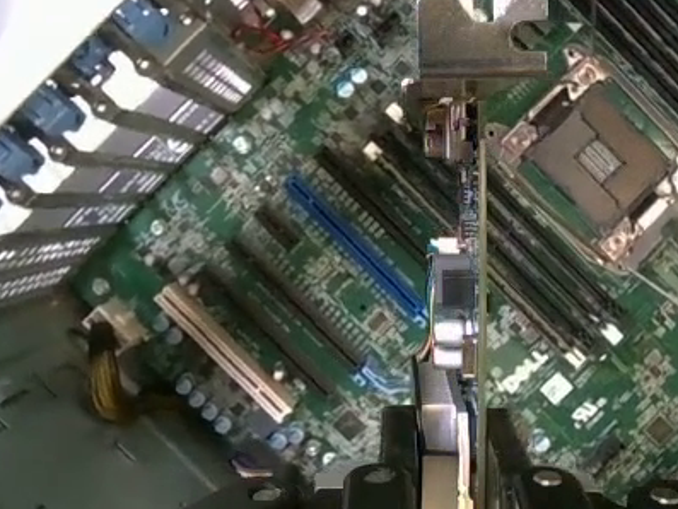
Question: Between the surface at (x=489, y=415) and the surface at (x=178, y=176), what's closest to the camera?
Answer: The surface at (x=489, y=415)

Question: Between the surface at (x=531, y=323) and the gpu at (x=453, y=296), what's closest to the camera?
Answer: The gpu at (x=453, y=296)

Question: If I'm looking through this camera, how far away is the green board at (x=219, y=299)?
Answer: Approx. 13.4 inches

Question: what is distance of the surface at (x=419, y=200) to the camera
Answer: Approx. 12.9 inches

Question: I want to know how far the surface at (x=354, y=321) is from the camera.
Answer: Approx. 13.3 inches

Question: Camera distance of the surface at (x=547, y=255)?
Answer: Approx. 12.8 inches

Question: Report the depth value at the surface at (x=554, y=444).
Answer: Approx. 13.1 inches

